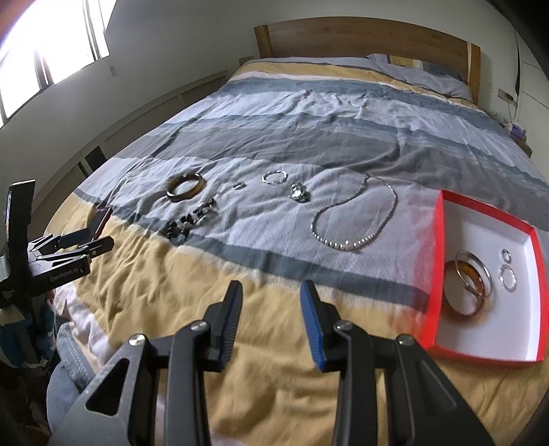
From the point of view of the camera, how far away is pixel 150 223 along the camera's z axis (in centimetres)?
31.3

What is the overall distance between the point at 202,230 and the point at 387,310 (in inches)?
9.75

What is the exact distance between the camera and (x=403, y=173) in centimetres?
29.3

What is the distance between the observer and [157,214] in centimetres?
32.5

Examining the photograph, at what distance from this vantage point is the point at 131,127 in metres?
1.095

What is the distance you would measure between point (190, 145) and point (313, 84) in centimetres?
71.7

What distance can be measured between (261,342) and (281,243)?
115mm

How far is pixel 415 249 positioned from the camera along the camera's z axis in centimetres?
20.5

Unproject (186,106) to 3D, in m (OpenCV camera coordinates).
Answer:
(-0.724, -1.054, 1.454)

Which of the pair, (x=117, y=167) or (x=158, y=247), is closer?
(x=158, y=247)

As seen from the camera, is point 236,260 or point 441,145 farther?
point 441,145

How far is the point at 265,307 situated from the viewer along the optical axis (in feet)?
0.634

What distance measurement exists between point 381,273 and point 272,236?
0.131 meters

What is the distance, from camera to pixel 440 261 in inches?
6.29

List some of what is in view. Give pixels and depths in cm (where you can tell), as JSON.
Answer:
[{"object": "red-framed mirror", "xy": [102, 215]}, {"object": "pearl necklace", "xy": [353, 244]}, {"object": "brooch", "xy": [299, 192], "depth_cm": 29.8}, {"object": "dark beaded bracelet", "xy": [192, 219]}, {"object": "red box", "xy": [442, 240], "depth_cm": 16.9}, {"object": "silver bracelet", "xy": [266, 178]}]

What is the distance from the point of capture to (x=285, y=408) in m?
0.127

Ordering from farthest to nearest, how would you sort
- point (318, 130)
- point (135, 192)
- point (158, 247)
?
1. point (318, 130)
2. point (135, 192)
3. point (158, 247)

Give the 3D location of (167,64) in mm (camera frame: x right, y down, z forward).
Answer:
(-808, -1299, 1104)
